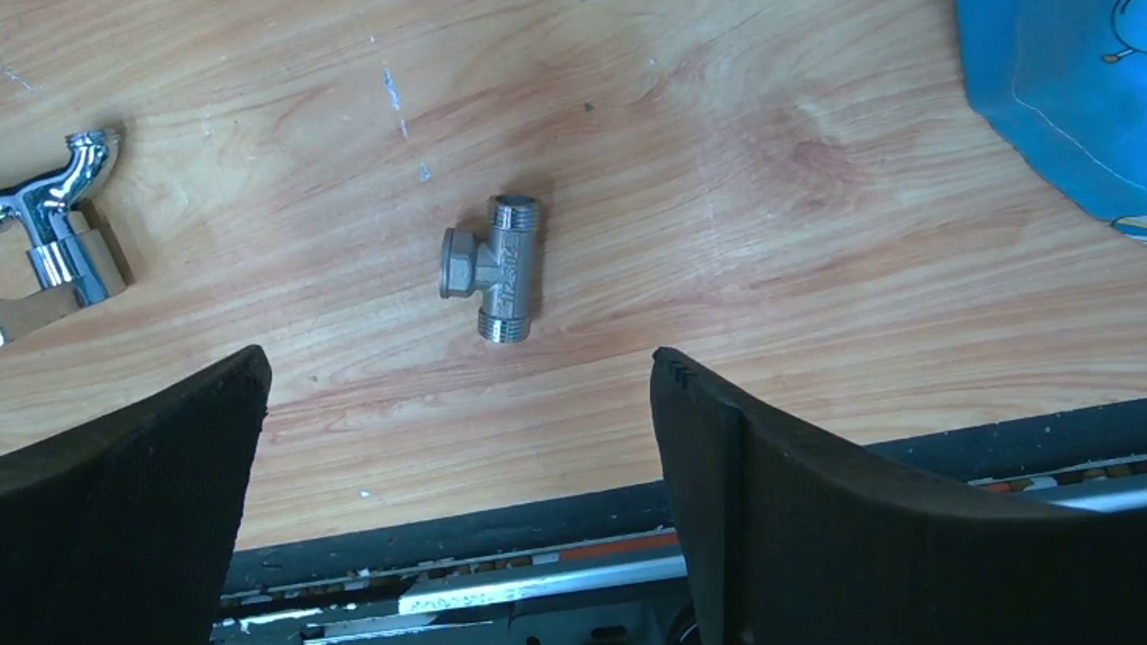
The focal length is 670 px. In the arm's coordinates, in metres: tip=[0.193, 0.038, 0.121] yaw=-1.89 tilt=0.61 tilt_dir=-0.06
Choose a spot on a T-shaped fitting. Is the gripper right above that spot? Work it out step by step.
T-shaped fitting: at (500, 266)
Spot straight below the gripper: (517, 262)
Offset right in the image ≈ -0.007 m
Offset up in the image ≈ -0.002 m
Image right, in the arm's axes = (cos(yaw), sin(yaw)) = (cos(-1.89), sin(-1.89)) = (-0.314, -0.949)
Image up, in the arm's axes = (-sin(yaw), cos(yaw)) = (0.949, -0.314)
Move = offset right × image right + offset up × image up = -0.007 × (-0.314, -0.949) + (-0.002) × (0.949, -0.314) = (0.000, 0.007) m
New position = tip + move = (0.193, 0.038) + (0.000, 0.007) = (0.193, 0.045) m
Distance to move = √(0.000² + 0.007²) = 0.007 m
Lined up (within 0.02 m)? 0.007 < 0.02, so yes
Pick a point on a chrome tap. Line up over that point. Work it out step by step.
Chrome tap: at (42, 242)
Spot straight below the gripper: (517, 262)
Offset right in the image ≈ -0.189 m
Offset up in the image ≈ 0.001 m
Image right, in the arm's axes = (cos(yaw), sin(yaw)) = (cos(-1.89), sin(-1.89)) = (-0.314, -0.949)
Image up, in the arm's axes = (-sin(yaw), cos(yaw)) = (0.949, -0.314)
Move = offset right × image right + offset up × image up = -0.189 × (-0.314, -0.949) + 0.001 × (0.949, -0.314) = (0.060, 0.179) m
New position = tip + move = (0.193, 0.038) + (0.060, 0.179) = (0.253, 0.217) m
Distance to move = √(0.060² + 0.179²) = 0.189 m
Lined up to begin with (within 0.02 m)? 0.189 ≥ 0.02, so no
